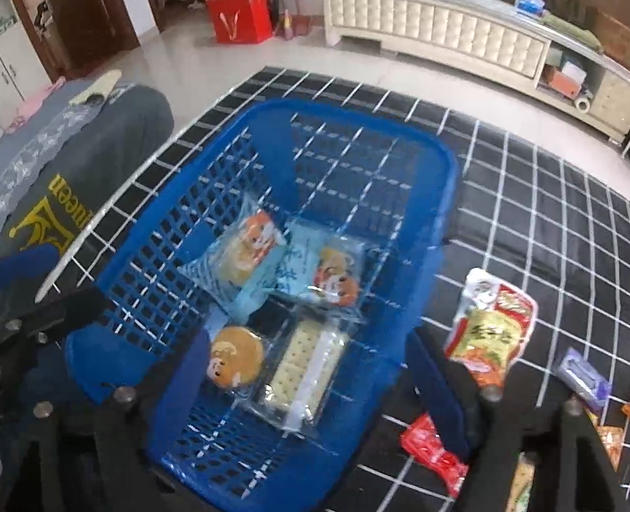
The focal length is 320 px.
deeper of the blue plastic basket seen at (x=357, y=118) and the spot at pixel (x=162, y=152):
the spot at pixel (x=162, y=152)
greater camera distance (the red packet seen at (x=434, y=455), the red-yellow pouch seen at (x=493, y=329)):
the red-yellow pouch
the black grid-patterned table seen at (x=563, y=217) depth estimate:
31.1cm
